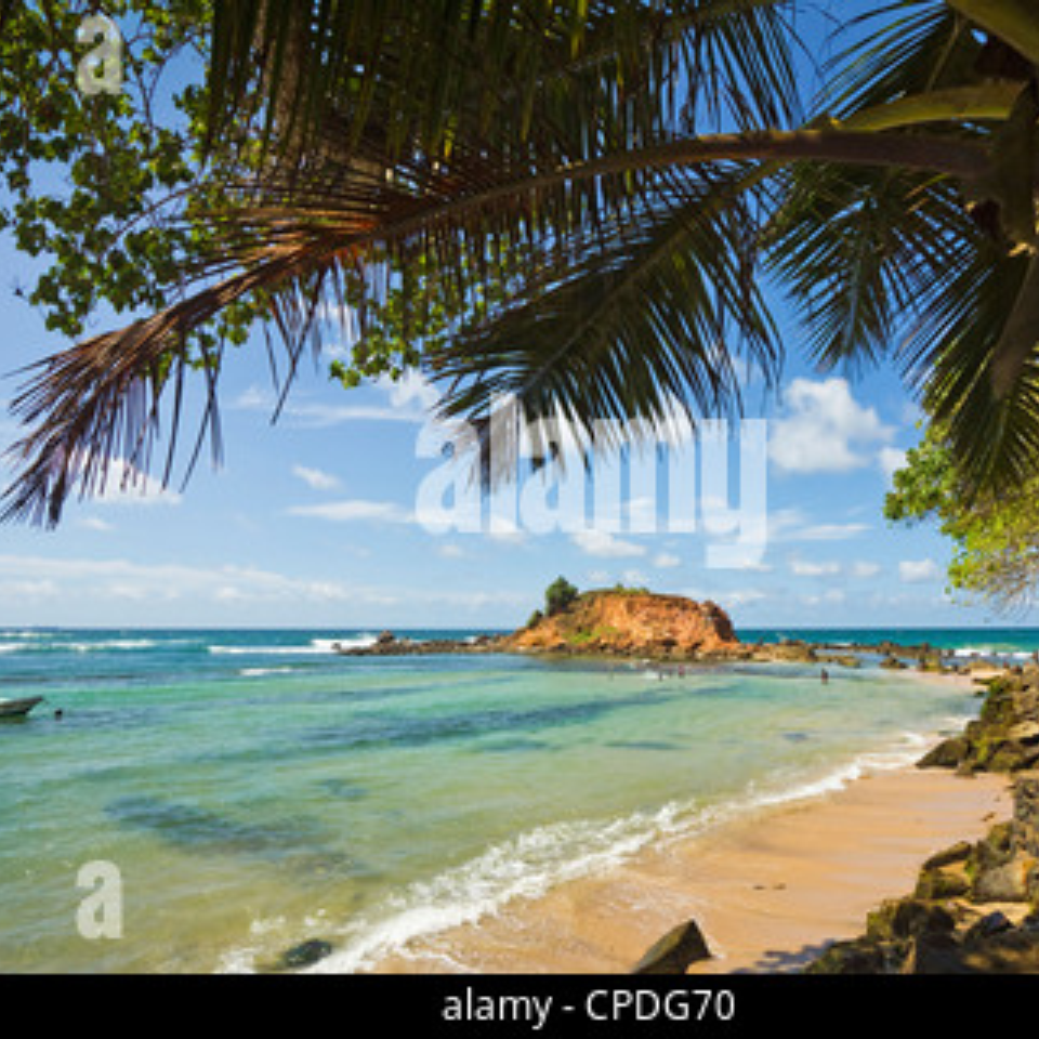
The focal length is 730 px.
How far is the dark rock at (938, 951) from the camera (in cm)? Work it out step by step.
Edge pixels: (899, 967), (967, 967)
Physical size ~ 33.4 cm
Apparent size = 967 - 899 = 68 px
Depth = focal length * physical size / apparent size = 730 * 33.4 / 68 = 358.6 cm
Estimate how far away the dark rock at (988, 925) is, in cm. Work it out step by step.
Edge pixels: (963, 935), (1013, 922)
Physical size ~ 30.4 cm
Apparent size = sqrt((1013 - 963)**2 + (935 - 922)**2) = 52 px
Depth = focal length * physical size / apparent size = 730 * 30.4 / 52 = 426.8 cm
